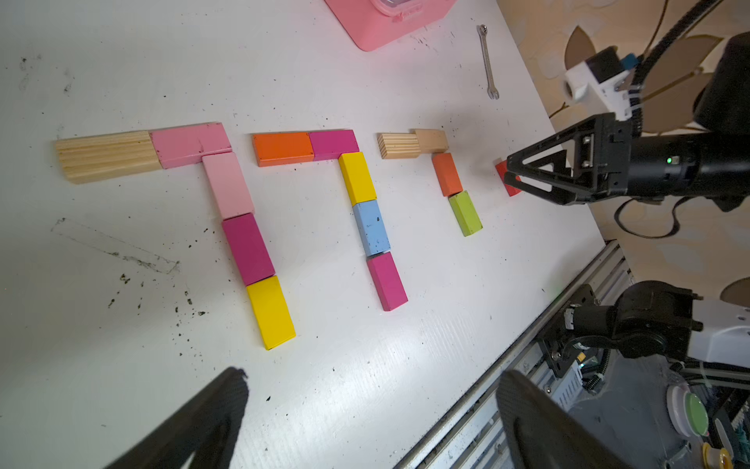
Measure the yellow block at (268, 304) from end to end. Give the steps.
Physical size ~ 5.8 cm
Endpoints: (261, 281), (281, 344)
Size in the image = sqrt((281 - 261)**2 + (344 - 281)**2) = 66 px
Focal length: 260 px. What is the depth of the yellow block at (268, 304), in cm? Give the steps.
Distance from the camera = focal length * physical size / size in the image = 260 * 5.8 / 66 = 22.8 cm
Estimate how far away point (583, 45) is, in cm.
56.8
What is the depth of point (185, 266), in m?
0.233
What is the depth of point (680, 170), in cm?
24.4
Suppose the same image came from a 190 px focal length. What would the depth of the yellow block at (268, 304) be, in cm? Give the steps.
Distance from the camera = focal length * physical size / size in the image = 190 * 5.8 / 66 = 16.7 cm
